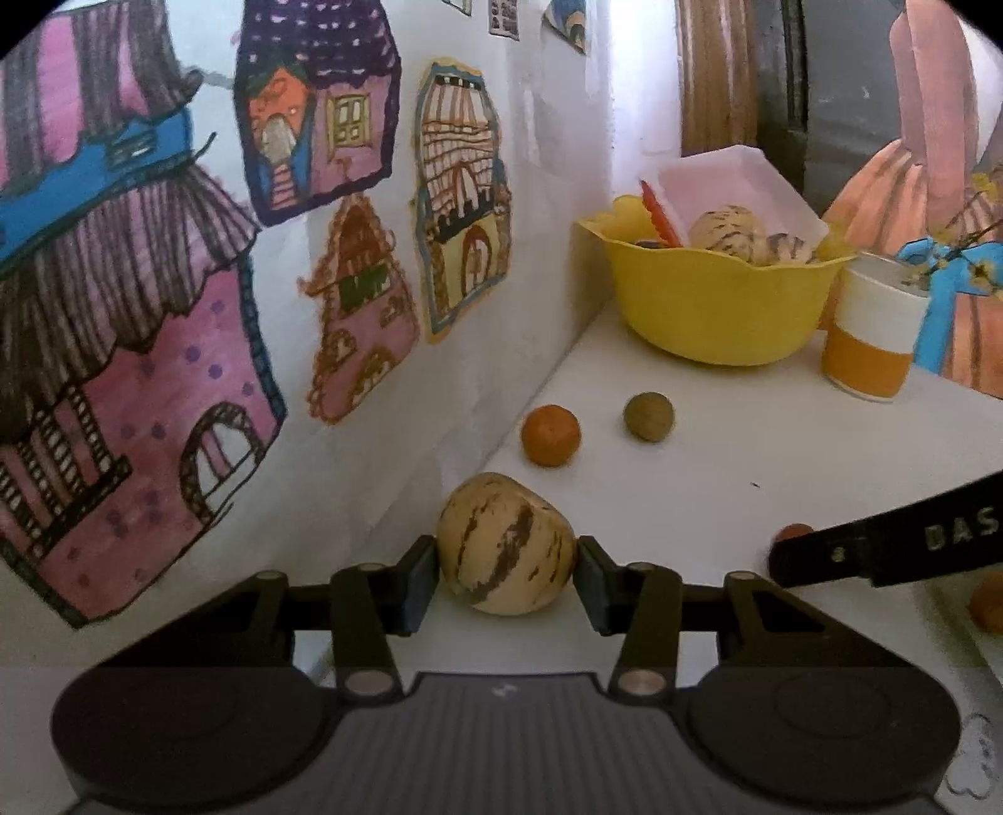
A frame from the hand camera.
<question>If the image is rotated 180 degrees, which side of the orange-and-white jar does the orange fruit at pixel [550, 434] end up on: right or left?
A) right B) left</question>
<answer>A</answer>
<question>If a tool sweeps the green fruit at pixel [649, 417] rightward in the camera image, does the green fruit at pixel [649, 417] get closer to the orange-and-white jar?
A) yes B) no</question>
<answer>A</answer>
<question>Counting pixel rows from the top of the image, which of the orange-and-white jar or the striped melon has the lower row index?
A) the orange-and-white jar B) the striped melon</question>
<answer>A</answer>
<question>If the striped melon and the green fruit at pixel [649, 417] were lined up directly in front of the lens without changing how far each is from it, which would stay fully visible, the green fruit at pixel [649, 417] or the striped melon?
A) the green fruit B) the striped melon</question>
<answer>B</answer>
